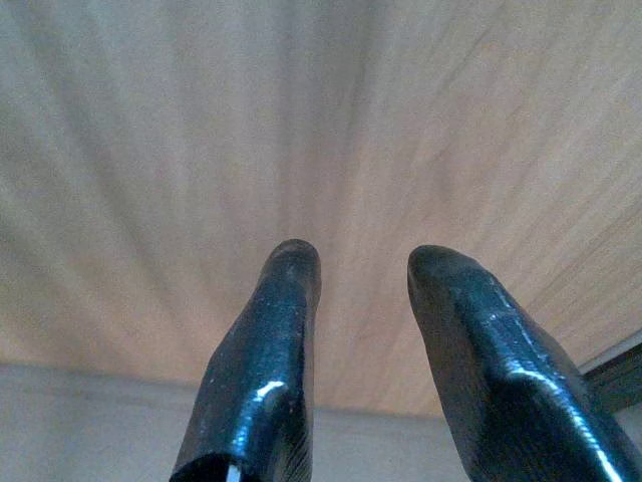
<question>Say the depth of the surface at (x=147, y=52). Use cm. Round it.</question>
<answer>22 centimeters</answer>
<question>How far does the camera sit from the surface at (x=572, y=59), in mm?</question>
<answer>199 millimeters</answer>
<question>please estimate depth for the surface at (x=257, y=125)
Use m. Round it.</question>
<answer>0.25 meters</answer>
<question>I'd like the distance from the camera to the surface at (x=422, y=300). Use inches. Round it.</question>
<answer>3 inches</answer>
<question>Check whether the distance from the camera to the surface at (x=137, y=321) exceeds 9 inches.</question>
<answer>yes</answer>
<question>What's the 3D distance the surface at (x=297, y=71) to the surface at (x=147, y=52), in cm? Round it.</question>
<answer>8 centimeters</answer>
